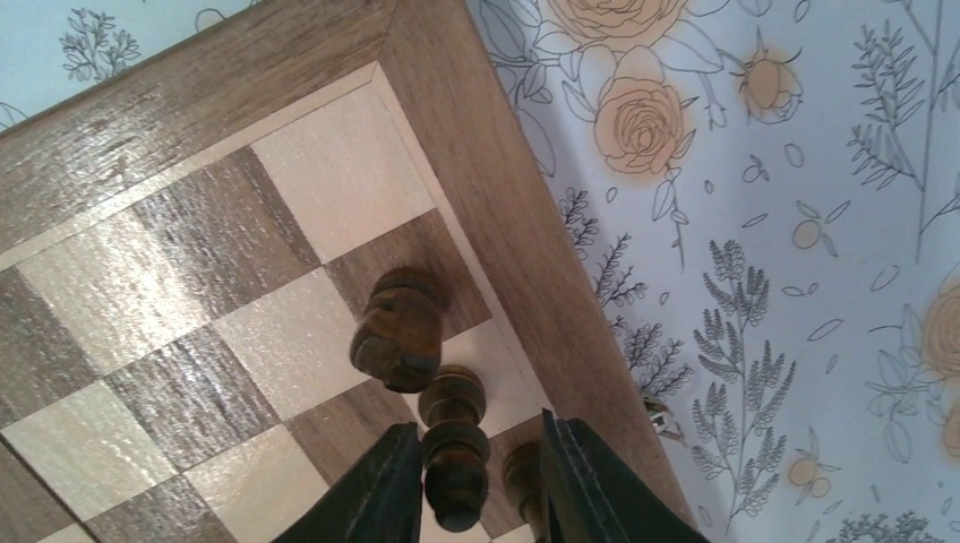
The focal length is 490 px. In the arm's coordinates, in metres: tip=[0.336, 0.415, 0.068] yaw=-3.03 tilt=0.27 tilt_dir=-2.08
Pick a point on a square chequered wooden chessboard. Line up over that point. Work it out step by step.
Square chequered wooden chessboard: pixel (191, 412)
Spot straight below the gripper: (489, 439)
Offset right in the picture ~ -0.072 m
Offset up in the picture ~ -0.004 m
Picture right, in the arm's axes = (cos(yaw), sin(yaw)) = (cos(-3.03), sin(-3.03)) = (-0.994, -0.111)
Picture up, in the arm's axes = (-sin(yaw), cos(yaw)) = (0.111, -0.994)
Move = offset right * picture right + offset up * picture up = -0.072 * (-0.994, -0.111) + (-0.004) * (0.111, -0.994) = (0.071, 0.012) m
New position = tip + move = (0.336, 0.415) + (0.071, 0.012) = (0.407, 0.427) m
Distance to move = sqrt(0.071**2 + 0.012**2) = 0.072 m
Lined up before moving (within 0.02 m)? 0.072 >= 0.02, so no
